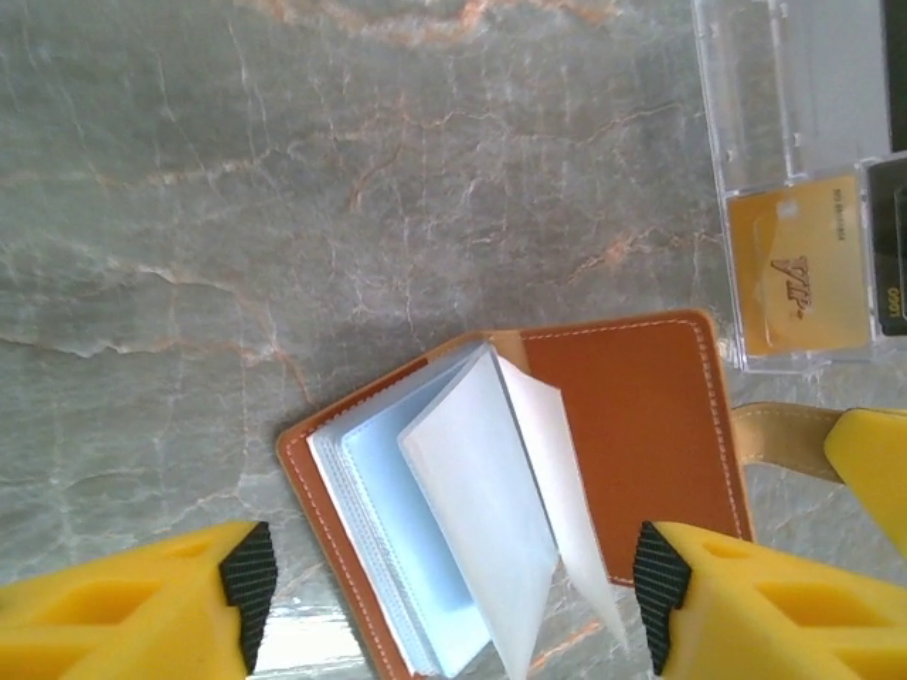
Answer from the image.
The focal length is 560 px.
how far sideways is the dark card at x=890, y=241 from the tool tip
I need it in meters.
Right 0.222 meters.
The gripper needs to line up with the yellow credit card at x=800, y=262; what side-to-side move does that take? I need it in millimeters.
Right 176 millimeters.
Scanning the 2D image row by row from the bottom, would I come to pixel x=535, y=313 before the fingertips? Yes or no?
No.
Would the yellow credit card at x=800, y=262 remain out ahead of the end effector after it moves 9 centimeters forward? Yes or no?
Yes.
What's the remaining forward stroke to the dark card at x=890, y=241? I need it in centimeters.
21.0 centimeters.
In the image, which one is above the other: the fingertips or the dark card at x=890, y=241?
The dark card at x=890, y=241.
